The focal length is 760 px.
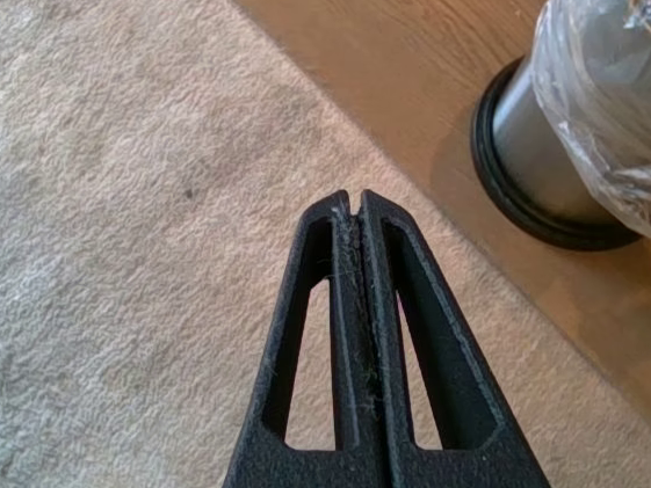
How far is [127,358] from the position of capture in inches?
28.52

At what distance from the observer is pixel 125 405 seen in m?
0.71

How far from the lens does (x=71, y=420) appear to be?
2.296 ft

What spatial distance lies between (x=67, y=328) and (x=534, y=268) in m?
0.48

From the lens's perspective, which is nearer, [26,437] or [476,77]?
[26,437]

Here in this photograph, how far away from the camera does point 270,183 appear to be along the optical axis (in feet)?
2.63

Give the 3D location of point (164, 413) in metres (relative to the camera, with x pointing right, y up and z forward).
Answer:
(-0.155, -0.162, 0.711)

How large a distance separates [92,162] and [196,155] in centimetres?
11.0

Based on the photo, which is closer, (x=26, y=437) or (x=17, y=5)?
(x=26, y=437)

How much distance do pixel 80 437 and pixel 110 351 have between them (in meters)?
0.09

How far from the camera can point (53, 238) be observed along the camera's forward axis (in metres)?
0.76

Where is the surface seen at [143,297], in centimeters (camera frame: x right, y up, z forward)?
(-18.4, -5.4, 74.6)

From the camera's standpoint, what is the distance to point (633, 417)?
75.1cm

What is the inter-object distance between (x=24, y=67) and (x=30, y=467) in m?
0.43

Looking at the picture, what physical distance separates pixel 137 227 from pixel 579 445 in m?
0.49

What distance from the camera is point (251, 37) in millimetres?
861

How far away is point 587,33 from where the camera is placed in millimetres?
554

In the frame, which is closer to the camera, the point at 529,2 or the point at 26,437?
the point at 26,437

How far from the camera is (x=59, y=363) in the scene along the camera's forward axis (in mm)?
716

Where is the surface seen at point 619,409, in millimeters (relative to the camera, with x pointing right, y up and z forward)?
(286, -164, 753)

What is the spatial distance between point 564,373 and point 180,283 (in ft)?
1.29
